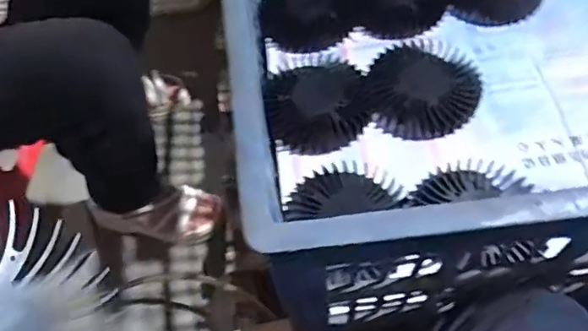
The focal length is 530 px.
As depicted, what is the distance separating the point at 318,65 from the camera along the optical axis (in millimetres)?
764

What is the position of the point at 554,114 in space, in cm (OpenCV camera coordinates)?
(34.7, -6.8, 70.3)

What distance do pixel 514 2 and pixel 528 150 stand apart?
0.788 ft

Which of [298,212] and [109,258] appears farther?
[109,258]

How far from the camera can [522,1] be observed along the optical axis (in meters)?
0.79

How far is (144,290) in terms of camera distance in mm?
928

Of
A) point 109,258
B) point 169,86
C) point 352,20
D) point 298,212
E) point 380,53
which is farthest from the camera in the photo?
point 169,86

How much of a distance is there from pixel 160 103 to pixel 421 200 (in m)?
0.61

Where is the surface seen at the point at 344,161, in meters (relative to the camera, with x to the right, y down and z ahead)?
(0.065, -0.005, 0.688)

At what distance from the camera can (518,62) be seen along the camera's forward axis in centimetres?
76.9

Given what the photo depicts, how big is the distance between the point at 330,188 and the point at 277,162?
0.09 m

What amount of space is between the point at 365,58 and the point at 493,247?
364 millimetres

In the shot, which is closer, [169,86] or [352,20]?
[352,20]

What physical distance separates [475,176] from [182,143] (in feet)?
2.00

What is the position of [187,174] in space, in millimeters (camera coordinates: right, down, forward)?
(-206, 17, 1029)

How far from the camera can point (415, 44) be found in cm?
75.9

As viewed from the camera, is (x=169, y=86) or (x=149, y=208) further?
(x=169, y=86)

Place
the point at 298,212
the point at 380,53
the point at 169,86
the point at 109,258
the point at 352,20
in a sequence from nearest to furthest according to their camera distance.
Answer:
the point at 298,212 < the point at 380,53 < the point at 352,20 < the point at 109,258 < the point at 169,86

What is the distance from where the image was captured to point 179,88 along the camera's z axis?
1082mm

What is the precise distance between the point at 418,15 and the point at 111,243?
656 millimetres

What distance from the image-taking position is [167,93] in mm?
1059

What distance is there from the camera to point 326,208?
0.65 meters

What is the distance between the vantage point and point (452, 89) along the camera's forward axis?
0.70 meters
